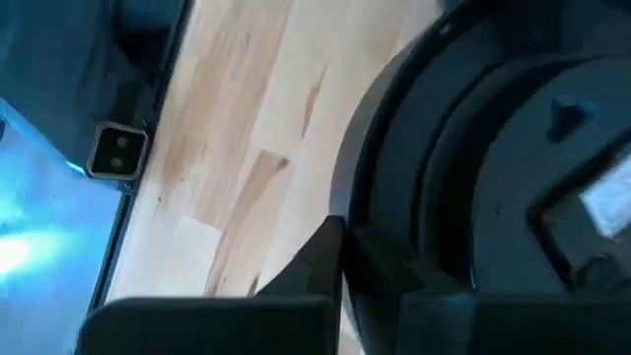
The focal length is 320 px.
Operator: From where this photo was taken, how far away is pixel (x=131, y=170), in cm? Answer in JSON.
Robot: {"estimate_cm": 27.8}
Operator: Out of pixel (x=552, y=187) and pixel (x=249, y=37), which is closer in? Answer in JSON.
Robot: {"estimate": "pixel (x=552, y=187)"}
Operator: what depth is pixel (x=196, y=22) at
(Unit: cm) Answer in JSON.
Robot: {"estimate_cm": 28.6}
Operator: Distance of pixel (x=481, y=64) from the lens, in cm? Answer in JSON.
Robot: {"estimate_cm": 11.4}
